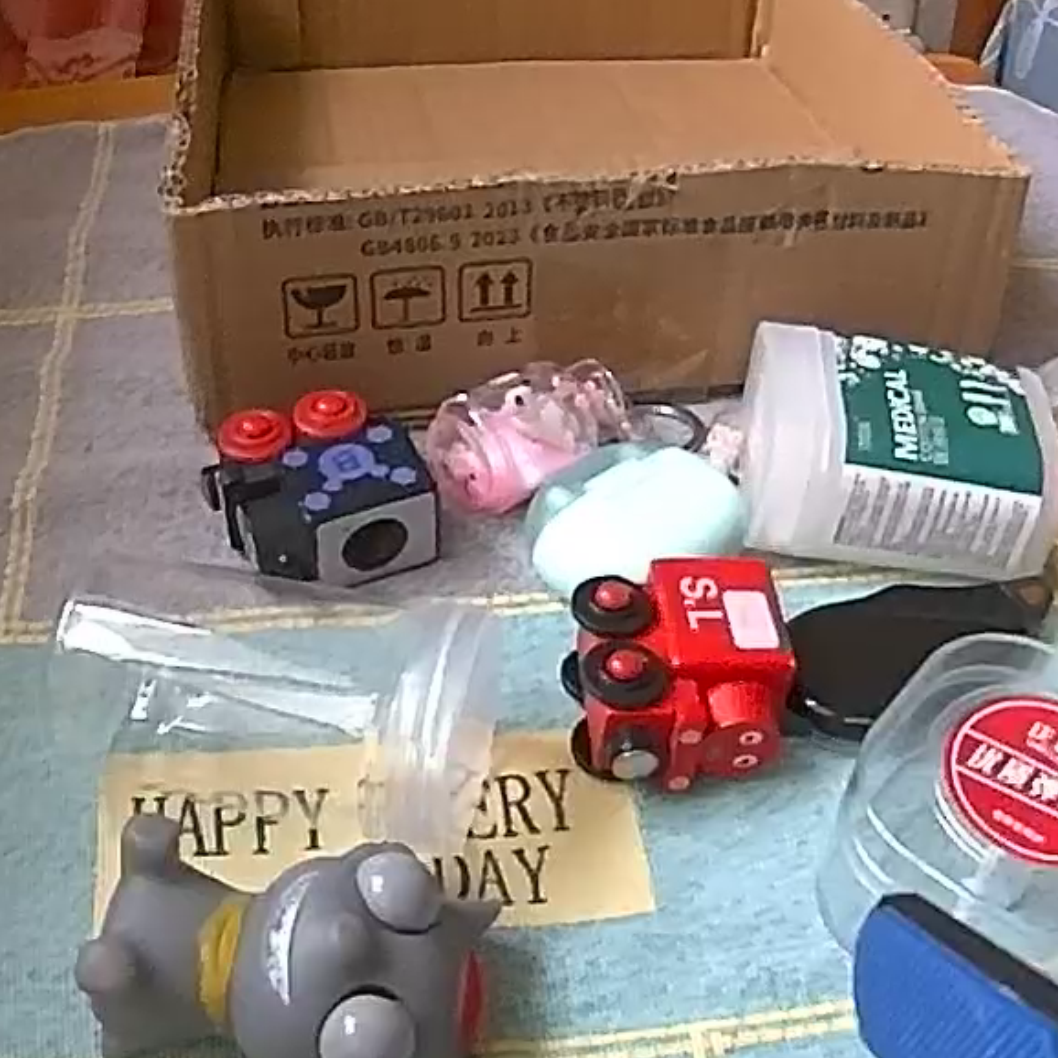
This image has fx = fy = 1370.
With a gradient filter shading the lower part of the frame, which of the red toy at pixel <678, 669> or the grey toy at pixel <341, 974> receives heavier shading? Answer: the grey toy
When the red toy at pixel <678, 669> is pulled away from the grey toy at pixel <341, 974>, which side of the red toy at pixel <678, 669> goes first, right or left? Answer: right
Which way would a fan aimed from the grey toy at pixel <341, 974> at the red toy at pixel <678, 669> push the air, right or left as seen by the camera? Answer: right
